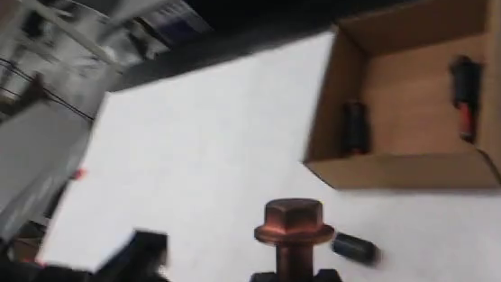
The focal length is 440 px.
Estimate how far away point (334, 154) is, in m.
0.398
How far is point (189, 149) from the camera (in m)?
0.570
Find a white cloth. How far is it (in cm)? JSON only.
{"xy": [226, 153], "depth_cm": 52.1}
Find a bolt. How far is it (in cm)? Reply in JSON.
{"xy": [293, 235], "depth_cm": 10.0}
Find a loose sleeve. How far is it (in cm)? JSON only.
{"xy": [353, 248], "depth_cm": 34.6}
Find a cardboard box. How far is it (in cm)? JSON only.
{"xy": [405, 170], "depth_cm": 32.9}
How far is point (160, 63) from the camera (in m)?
0.750
